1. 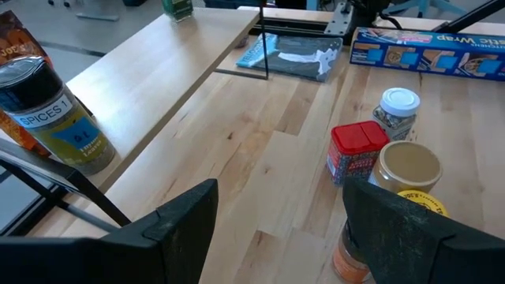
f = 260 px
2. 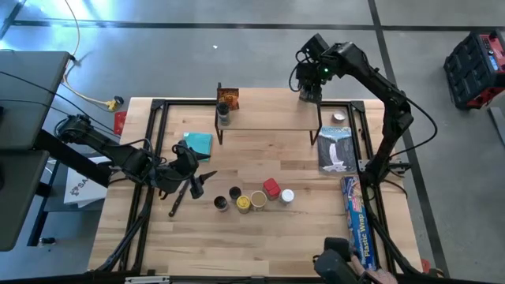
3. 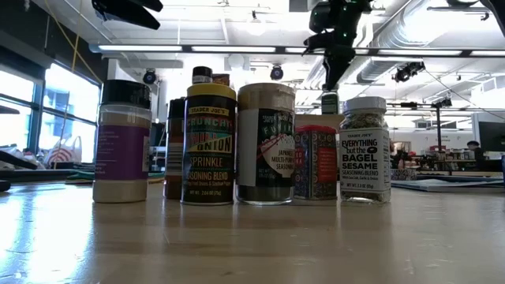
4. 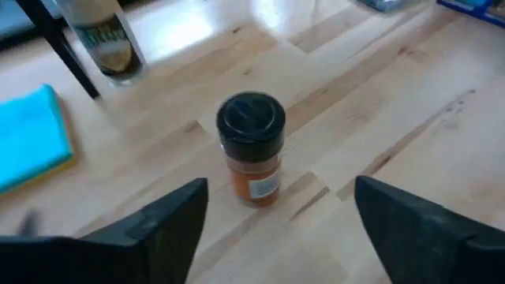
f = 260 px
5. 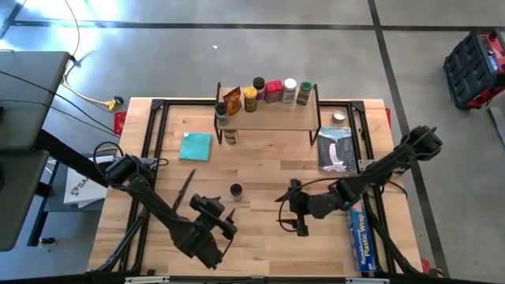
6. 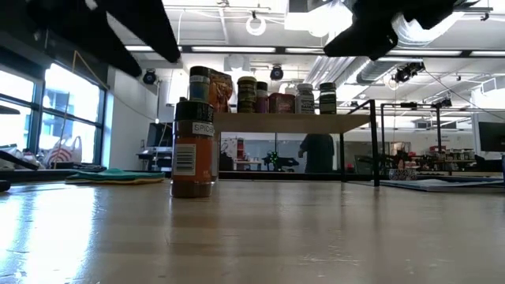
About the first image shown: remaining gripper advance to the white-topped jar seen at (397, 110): 0.223 metres
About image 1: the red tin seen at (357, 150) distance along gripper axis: 0.201 metres
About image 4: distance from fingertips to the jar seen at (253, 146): 0.058 metres
